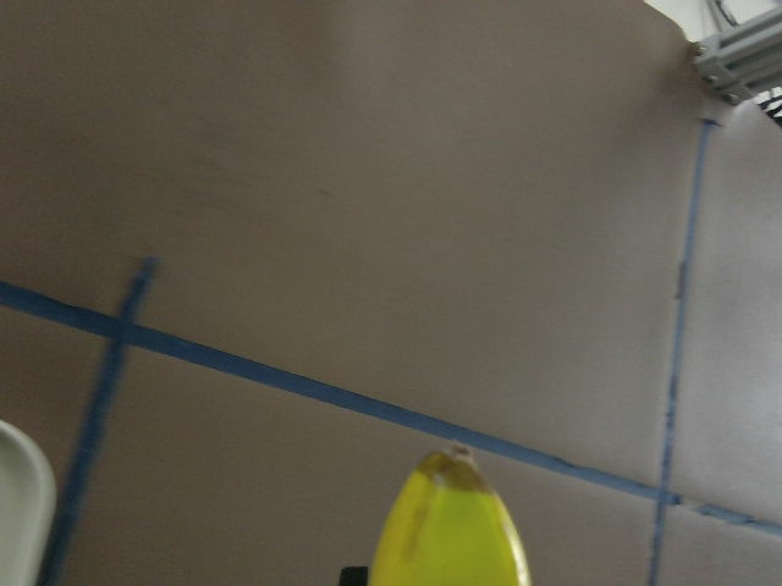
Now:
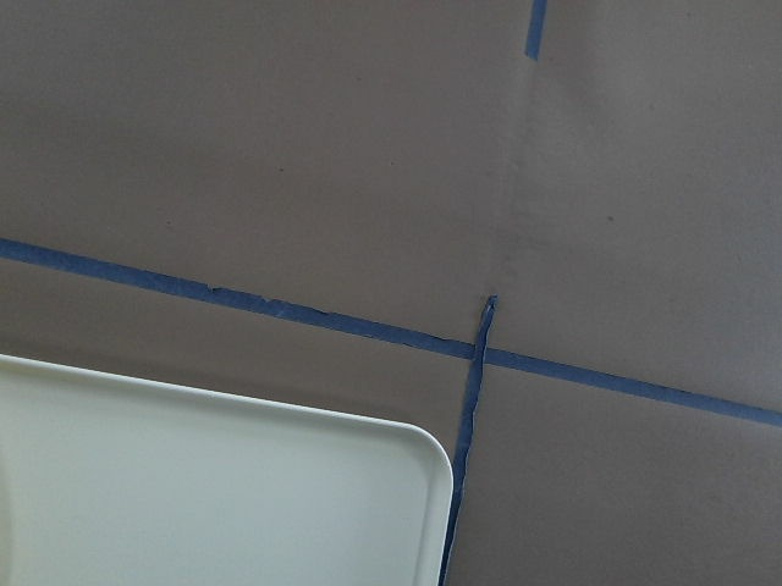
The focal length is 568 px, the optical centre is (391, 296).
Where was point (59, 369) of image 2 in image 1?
out of view
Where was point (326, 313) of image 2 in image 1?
out of view
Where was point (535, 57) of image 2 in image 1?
out of view
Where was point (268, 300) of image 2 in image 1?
out of view
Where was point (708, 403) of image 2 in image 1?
[281, 386]
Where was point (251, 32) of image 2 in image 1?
out of view
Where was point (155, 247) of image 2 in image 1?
out of view
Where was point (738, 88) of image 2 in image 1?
[407, 39]
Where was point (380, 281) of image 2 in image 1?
out of view
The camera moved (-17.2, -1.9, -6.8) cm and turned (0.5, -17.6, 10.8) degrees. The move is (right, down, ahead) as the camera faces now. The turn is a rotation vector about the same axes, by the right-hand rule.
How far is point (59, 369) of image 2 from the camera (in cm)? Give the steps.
Match in image 1: out of view, so can't triangulate
Depth by eye ≈ 29.3 cm
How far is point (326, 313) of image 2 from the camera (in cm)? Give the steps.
Match in image 1: out of view, so can't triangulate
Depth by eye ≈ 33.7 cm
